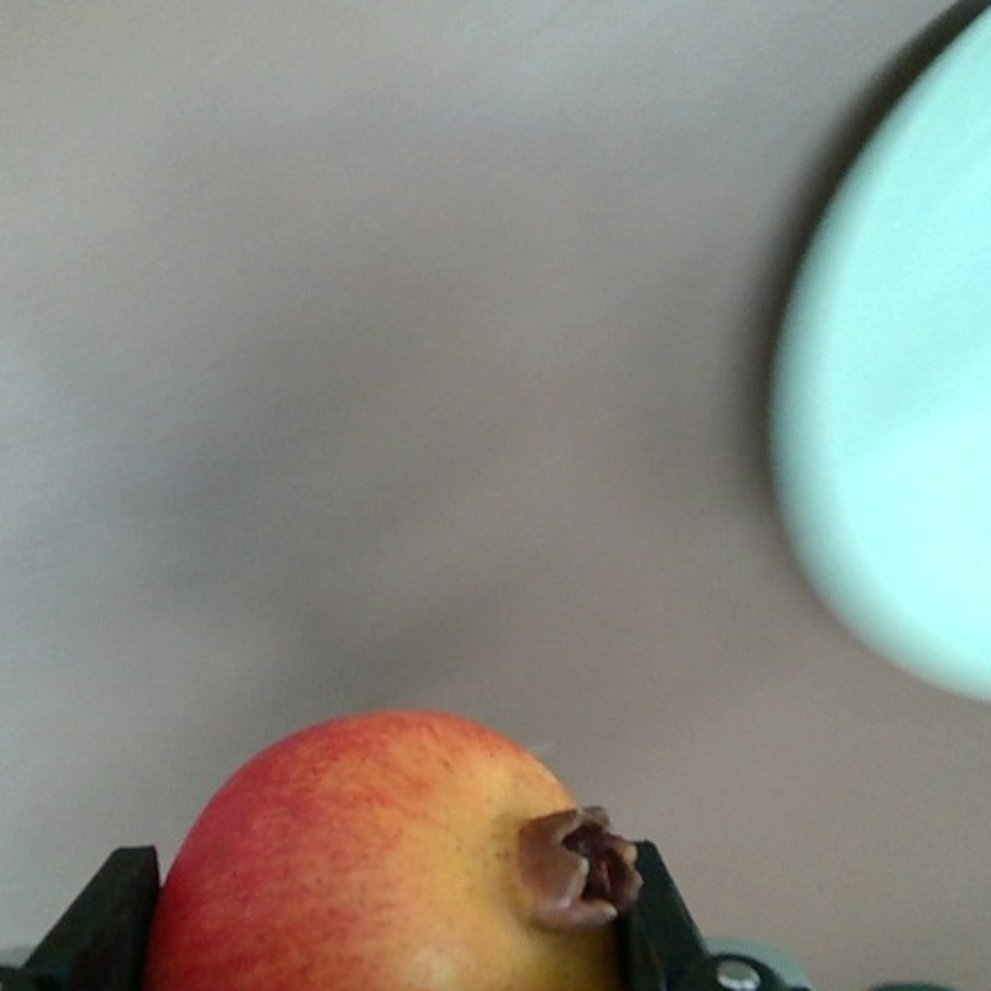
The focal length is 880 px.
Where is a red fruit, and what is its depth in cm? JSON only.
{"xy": [379, 917], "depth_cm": 11.8}
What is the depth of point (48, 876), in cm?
36.9
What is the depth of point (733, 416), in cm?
26.5
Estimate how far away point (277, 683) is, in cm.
31.9
